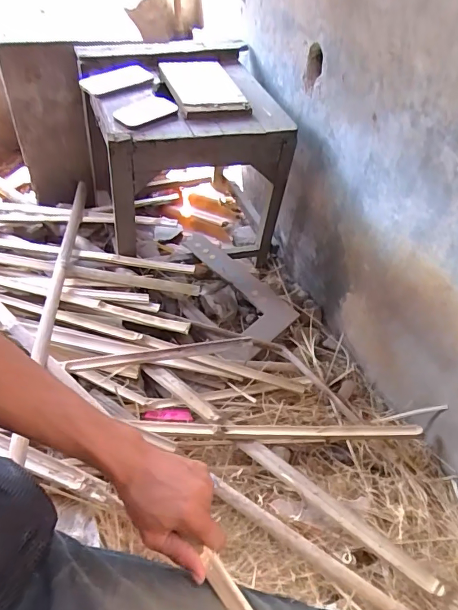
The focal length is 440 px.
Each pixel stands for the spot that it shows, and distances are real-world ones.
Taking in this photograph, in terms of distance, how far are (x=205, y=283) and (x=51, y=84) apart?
0.672 metres

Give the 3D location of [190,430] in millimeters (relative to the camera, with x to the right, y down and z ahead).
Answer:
(-75, 249, 880)

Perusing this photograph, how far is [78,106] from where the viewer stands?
1.192 metres

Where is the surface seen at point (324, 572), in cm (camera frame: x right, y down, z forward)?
(15.9, 44.4, 73.6)

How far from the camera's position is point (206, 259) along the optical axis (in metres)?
1.238

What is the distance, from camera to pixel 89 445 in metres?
0.441

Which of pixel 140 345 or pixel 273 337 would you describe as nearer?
pixel 140 345

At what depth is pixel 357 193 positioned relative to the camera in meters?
0.933

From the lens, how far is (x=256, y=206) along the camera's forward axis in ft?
4.700

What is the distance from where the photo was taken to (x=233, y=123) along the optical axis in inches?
40.14

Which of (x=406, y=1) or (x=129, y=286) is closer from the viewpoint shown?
(x=406, y=1)

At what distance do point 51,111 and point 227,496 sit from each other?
3.620 feet

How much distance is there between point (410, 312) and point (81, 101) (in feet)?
3.286

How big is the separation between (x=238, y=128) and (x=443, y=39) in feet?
1.449

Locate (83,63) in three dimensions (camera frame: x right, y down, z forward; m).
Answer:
(-0.377, -0.625, 1.150)

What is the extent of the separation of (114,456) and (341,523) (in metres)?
0.506

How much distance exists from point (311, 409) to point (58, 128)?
3.431 feet

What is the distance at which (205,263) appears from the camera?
49.15 inches

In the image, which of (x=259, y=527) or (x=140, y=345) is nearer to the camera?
(x=259, y=527)

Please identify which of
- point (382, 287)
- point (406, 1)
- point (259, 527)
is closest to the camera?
point (406, 1)

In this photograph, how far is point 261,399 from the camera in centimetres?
98.7

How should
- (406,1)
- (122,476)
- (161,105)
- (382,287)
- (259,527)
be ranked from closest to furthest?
(122,476), (406,1), (259,527), (382,287), (161,105)

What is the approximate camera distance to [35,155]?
1419mm
